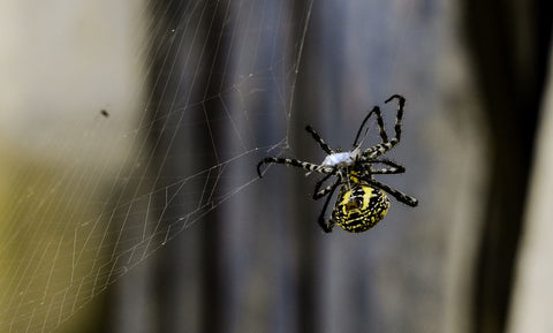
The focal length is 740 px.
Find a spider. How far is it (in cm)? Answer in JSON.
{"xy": [355, 176], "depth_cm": 21.9}
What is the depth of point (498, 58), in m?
0.224
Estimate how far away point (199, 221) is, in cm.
23.1
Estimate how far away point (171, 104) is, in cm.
22.5
